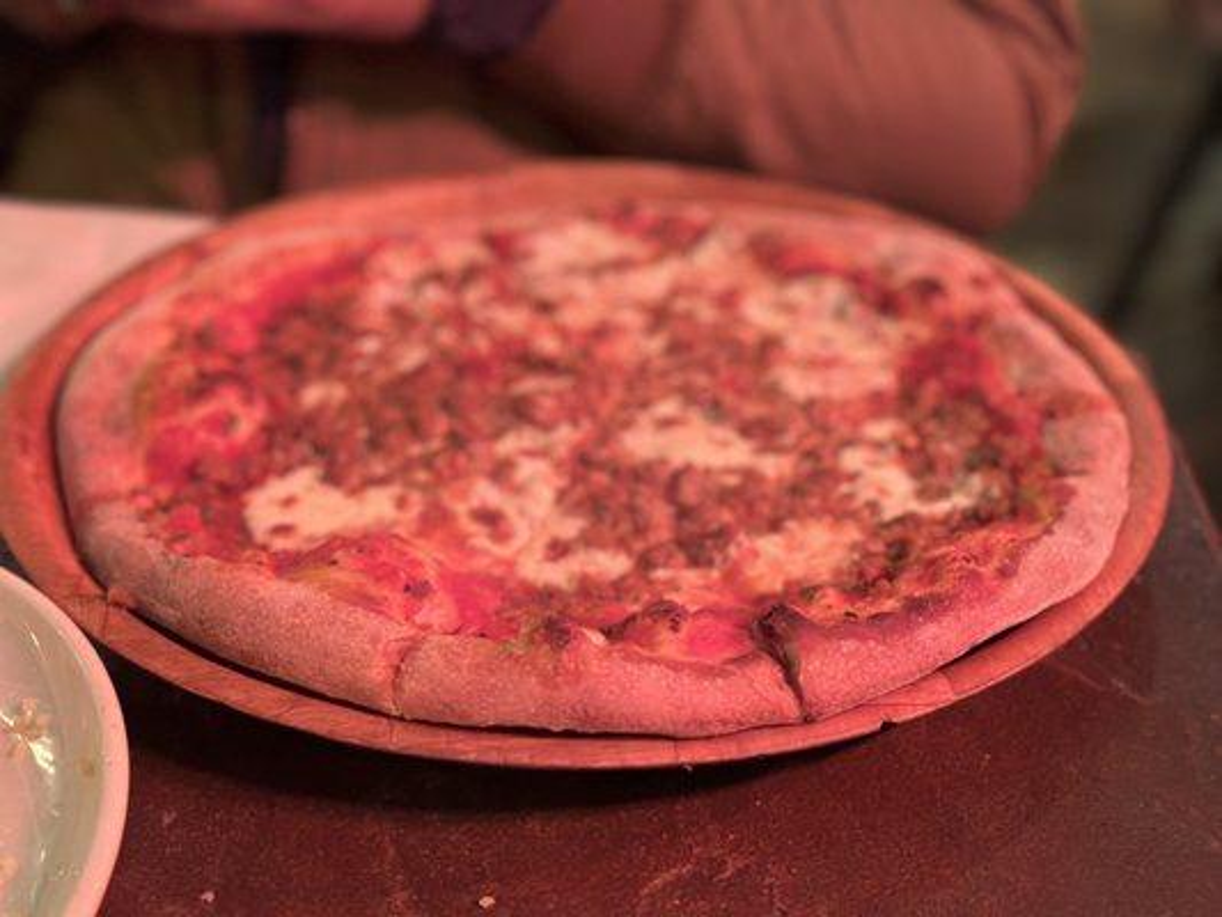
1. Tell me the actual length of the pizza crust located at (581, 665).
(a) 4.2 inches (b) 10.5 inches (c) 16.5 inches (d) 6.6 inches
(b)
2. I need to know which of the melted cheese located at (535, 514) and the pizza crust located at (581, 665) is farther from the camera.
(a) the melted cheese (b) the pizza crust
(a)
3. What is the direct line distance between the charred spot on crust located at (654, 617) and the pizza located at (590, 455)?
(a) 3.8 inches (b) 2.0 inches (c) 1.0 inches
(a)
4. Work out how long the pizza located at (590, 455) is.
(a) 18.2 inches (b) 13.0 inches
(b)
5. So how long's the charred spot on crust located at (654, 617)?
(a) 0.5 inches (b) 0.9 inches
(b)
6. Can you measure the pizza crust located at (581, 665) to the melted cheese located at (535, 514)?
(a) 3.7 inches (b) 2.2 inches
(a)
